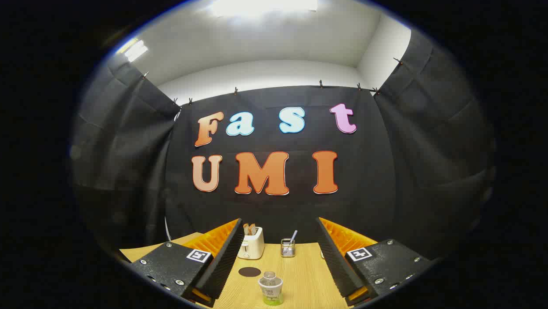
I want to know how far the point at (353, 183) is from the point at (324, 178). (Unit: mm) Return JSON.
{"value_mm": 196}
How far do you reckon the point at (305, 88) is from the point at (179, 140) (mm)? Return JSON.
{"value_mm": 1291}
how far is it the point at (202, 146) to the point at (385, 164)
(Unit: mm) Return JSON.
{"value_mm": 1395}
